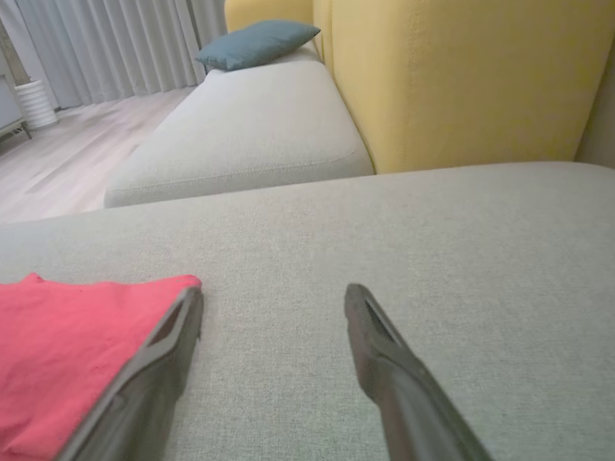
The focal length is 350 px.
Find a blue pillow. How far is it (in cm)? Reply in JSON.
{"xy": [250, 47], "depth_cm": 154.5}
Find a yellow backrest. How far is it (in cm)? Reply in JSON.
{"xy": [466, 63], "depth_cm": 48.7}
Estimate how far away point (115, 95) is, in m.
3.662
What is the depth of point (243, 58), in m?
1.533
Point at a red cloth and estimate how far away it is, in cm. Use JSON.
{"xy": [30, 342], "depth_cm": 25.4}
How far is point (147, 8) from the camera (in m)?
3.183
